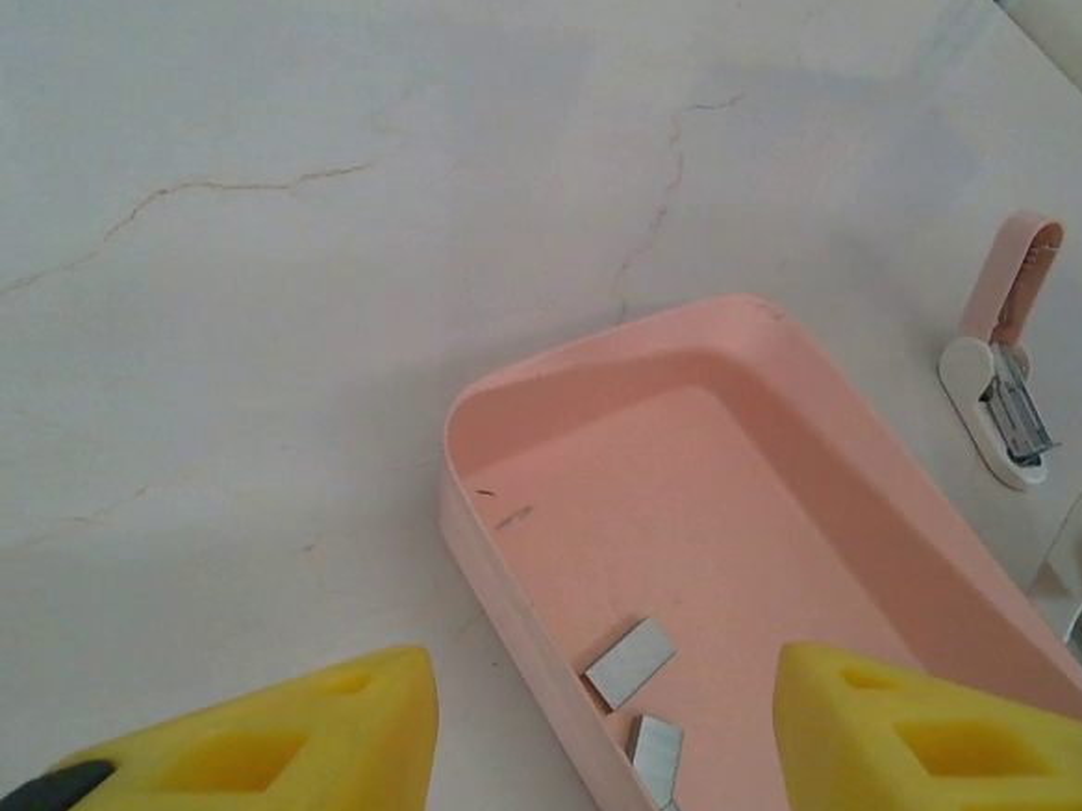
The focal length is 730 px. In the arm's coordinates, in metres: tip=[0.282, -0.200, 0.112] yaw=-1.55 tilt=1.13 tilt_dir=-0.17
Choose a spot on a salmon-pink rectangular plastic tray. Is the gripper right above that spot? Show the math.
Salmon-pink rectangular plastic tray: pixel (677, 467)
Spot straight below the gripper: (447, 799)
Offset right in the image ≈ 0.064 m
Offset up in the image ≈ 0.102 m
Image right, in the arm's axes = (cos(yaw), sin(yaw)) = (cos(-1.55), sin(-1.55)) = (0.021, -1.000)
Image up, in the arm's axes = (-sin(yaw), cos(yaw)) = (1.000, 0.021)
Move = offset right × image right + offset up × image up = 0.064 × (0.021, -1.000) + 0.102 × (1.000, 0.021) = (0.103, -0.062) m
Goal = tip + move = (0.282, -0.200) + (0.103, -0.062) = (0.385, -0.262) m
Length of the move = √(0.103² + (-0.062)²) = 0.120 m
Lined up (within 0.02 m)? 0.120 ≥ 0.02, so no
